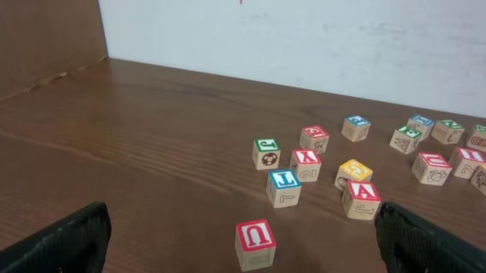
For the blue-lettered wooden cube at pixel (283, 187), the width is 1.5 inches.
